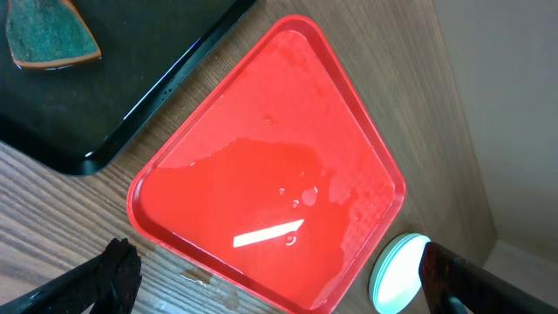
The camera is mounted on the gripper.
Distance from camera: which is greater, the surface at (247, 48) or the green sponge at pixel (48, 39)?
=> The surface at (247, 48).
What's the depth to the surface at (364, 95)? Say it as you would aloud.
=> Forty-three centimetres.
In this picture, how far from the camera is the surface at (350, 194)? Say it as you would aloud.
=> Forty-six centimetres.
Along the viewing direction, how far away is the surface at (265, 143)? Say it as you would aloud.
=> Thirty-four centimetres.
Say the depth of the surface at (384, 117). Say it as you would aloud.
=> Forty-six centimetres.
